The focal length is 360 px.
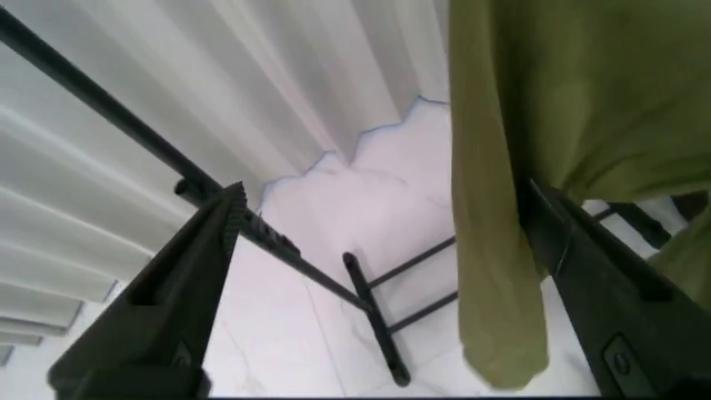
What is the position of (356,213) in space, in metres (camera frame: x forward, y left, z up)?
(1.201, -0.010, -0.042)

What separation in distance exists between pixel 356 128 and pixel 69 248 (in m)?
1.016

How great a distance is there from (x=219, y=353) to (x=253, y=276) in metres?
0.262

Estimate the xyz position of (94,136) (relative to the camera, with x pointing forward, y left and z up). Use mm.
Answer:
(934, 676, 171)

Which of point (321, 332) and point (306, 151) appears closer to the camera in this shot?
point (321, 332)

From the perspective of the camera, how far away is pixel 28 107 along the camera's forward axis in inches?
32.47

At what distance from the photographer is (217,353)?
3.761ft

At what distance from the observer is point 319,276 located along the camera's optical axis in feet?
2.357

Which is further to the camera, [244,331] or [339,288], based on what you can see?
[244,331]

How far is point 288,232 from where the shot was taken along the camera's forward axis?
1.257 m

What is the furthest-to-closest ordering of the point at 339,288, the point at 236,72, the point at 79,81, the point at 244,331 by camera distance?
the point at 244,331
the point at 236,72
the point at 339,288
the point at 79,81

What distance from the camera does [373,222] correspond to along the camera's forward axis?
1.162m

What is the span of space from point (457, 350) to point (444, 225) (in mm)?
350

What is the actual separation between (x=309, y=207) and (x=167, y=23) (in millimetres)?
683

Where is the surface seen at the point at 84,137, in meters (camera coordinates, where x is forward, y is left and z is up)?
(0.927, 0.697, 0.167)

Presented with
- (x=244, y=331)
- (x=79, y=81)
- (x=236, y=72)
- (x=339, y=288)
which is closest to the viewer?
(x=79, y=81)

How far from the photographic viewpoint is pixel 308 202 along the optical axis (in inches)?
50.64

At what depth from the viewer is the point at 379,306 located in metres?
1.034

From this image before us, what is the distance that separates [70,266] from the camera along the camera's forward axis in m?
1.196

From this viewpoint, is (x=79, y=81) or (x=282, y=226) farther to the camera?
(x=282, y=226)

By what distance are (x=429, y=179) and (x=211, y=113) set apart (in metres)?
0.697

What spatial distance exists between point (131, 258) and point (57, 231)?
273 millimetres

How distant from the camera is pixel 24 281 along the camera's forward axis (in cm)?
117.0
